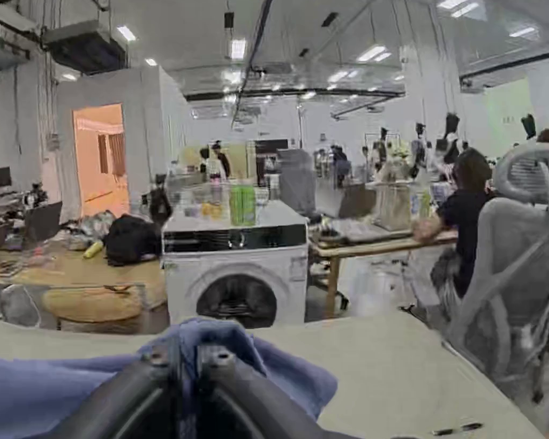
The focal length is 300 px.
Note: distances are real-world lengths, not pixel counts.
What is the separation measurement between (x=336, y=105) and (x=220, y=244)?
787.7 centimetres

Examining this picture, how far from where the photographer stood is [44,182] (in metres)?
4.593

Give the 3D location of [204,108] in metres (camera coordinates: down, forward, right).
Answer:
(-2.949, 7.549, -1.737)

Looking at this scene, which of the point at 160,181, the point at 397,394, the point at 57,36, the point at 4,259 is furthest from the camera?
the point at 57,36

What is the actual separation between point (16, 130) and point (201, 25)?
544.2 centimetres

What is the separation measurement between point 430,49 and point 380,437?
6.901 metres

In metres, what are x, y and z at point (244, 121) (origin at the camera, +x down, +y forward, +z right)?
(-2.614, 7.901, -0.727)

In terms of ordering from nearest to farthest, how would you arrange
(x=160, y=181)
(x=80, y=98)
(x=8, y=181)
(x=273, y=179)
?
(x=273, y=179), (x=160, y=181), (x=8, y=181), (x=80, y=98)

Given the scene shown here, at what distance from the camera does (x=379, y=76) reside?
7.524 m

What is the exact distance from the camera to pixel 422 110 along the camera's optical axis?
5.754 metres

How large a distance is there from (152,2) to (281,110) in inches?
167.81

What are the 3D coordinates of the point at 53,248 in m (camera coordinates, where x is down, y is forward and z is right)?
(0.147, 1.151, -1.017)

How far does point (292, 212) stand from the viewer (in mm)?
1388

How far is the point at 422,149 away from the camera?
4694 mm

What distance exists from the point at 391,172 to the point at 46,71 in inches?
287.24

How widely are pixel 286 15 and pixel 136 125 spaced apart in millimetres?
5279

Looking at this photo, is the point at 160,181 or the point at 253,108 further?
the point at 253,108

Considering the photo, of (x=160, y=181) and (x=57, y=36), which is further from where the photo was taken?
(x=57, y=36)

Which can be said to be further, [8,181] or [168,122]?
[168,122]

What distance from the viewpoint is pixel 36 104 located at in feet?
13.977

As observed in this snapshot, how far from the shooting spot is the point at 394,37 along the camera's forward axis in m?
5.889

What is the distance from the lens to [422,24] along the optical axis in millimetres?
5189

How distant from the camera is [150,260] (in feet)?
3.641
